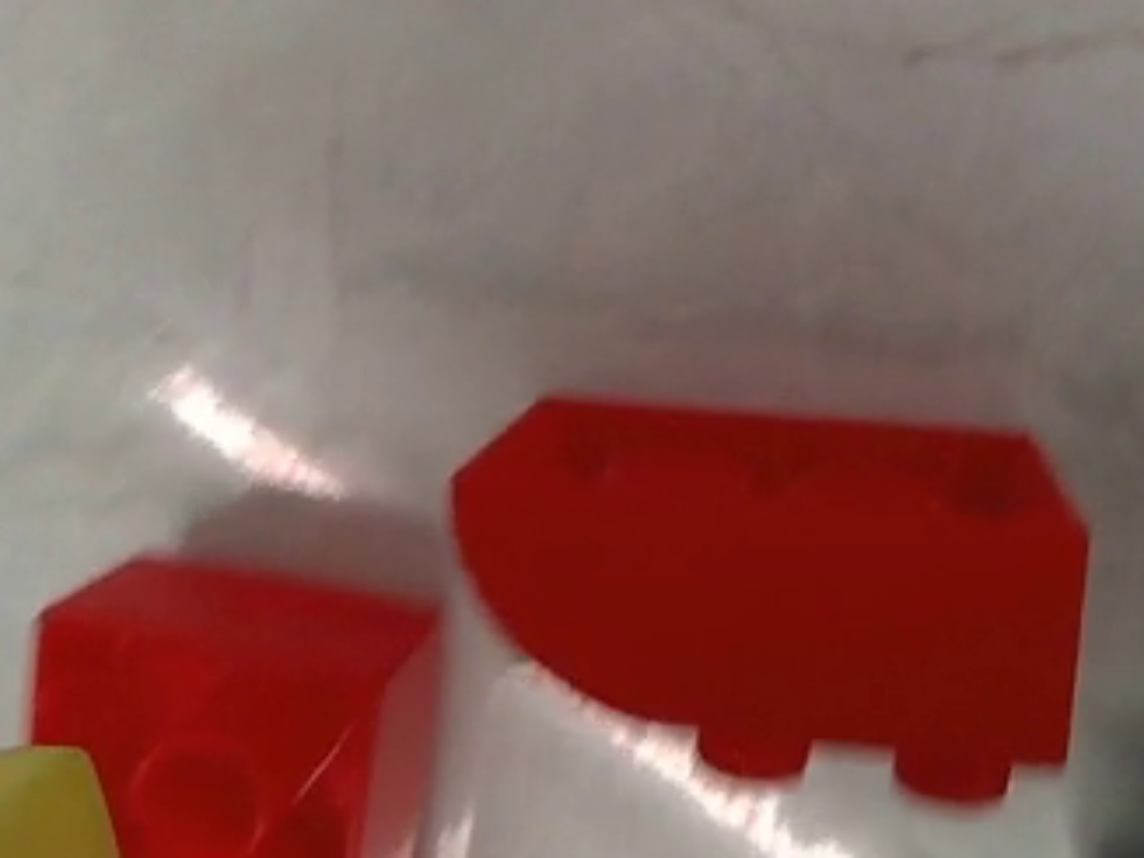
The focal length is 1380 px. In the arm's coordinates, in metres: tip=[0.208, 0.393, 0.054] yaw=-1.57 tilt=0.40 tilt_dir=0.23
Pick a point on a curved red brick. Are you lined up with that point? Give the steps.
Curved red brick: pixel (774, 572)
Going straight down, the gripper lands at: (721, 749)
Gap right in the image ≈ 0.004 m
Gap up in the image ≈ 0.014 m
Image right, in the arm's axes = (cos(yaw), sin(yaw)) = (cos(-1.57), sin(-1.57)) = (0.001, -1.000)
Image up, in the arm's axes = (-sin(yaw), cos(yaw)) = (1.000, 0.001)
Move = gap right × image right + gap up × image up = 0.004 × (0.001, -1.000) + 0.014 × (1.000, 0.001) = (0.014, -0.004) m
New position = tip + move = (0.208, 0.393) + (0.014, -0.004) = (0.222, 0.389) m
Distance to move = √(0.014² + (-0.004)²) = 0.015 m
Lined up (within 0.02 m)? 0.015 < 0.02, so yes
